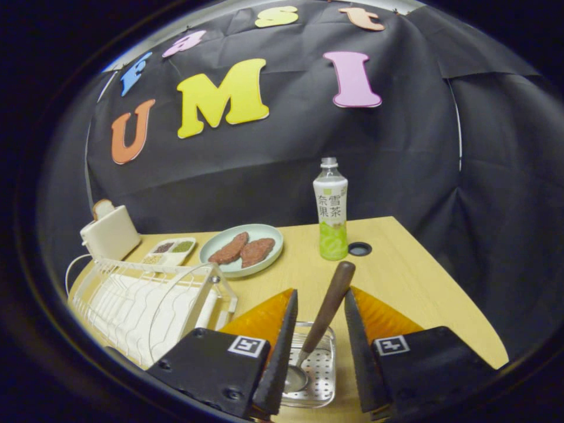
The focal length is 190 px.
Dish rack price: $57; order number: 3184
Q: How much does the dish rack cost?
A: The dish rack costs $57.
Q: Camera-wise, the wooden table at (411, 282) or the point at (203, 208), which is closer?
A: the wooden table at (411, 282)
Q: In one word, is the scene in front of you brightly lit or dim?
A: Bright
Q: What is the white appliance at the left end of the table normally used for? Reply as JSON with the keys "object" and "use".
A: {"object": "toaster", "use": "toasting slices of bread"}
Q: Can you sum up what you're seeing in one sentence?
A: Between my two gripper fingers is a utensil with a dark handle, above a light wooden table with a bottle, a plate of food, a wire rack and a toaster, in front of a black backdrop with colorful letters.
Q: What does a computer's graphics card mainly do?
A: Renders images for display
